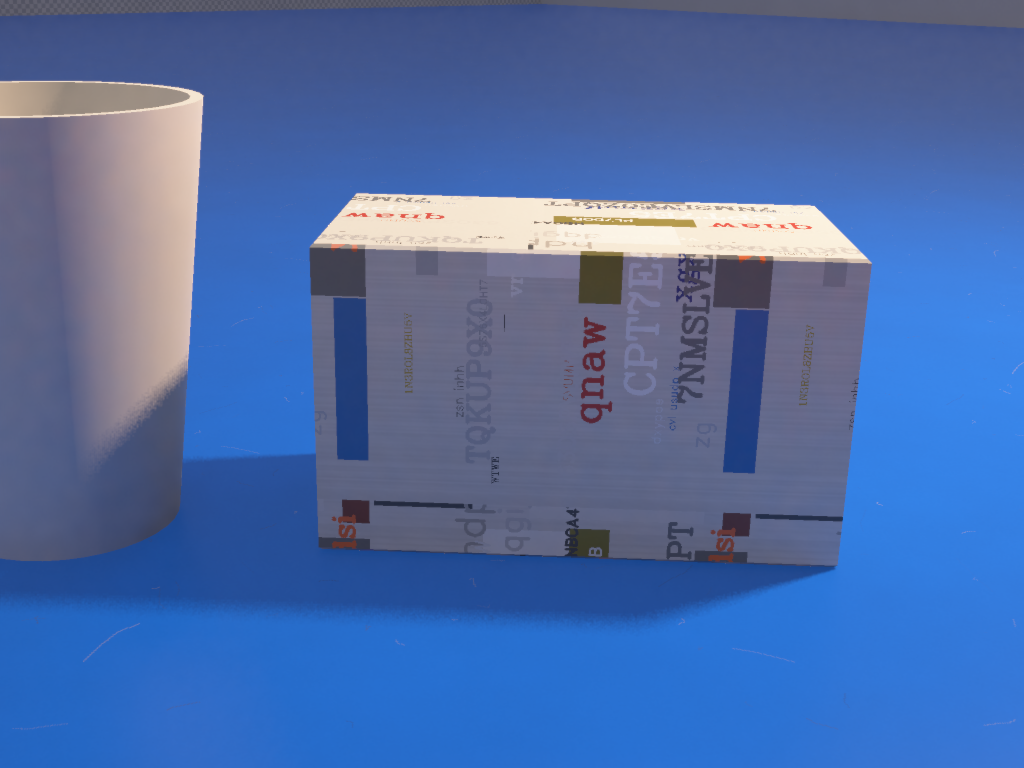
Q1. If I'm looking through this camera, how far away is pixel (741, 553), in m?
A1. 0.306 m

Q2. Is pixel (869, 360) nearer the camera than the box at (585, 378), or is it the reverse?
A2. the box at (585, 378)

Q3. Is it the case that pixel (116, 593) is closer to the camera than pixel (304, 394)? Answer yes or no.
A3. yes

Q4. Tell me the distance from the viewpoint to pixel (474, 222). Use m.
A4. 0.312 m

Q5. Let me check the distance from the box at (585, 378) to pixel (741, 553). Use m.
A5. 0.058 m

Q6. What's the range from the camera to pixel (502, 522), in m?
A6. 0.306 m

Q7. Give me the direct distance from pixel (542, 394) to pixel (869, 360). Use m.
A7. 0.214 m

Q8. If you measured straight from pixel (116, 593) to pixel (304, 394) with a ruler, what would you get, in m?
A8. 0.141 m

